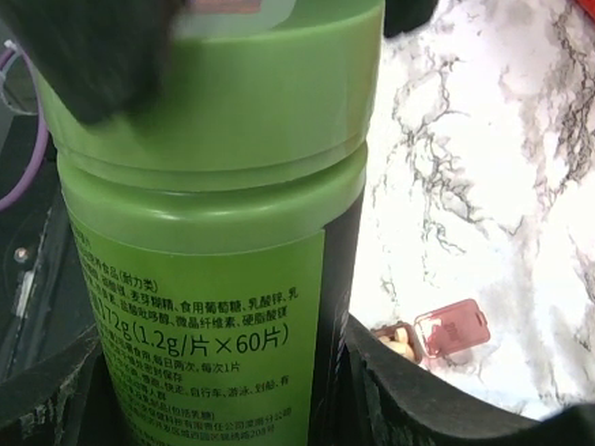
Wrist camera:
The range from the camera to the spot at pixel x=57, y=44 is 5 centimetres.
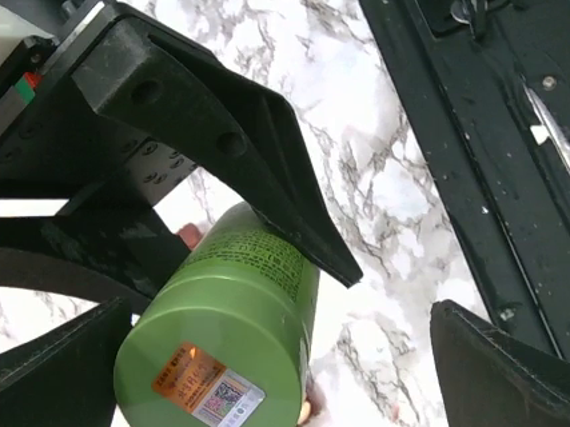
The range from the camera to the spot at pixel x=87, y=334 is 12 centimetres.
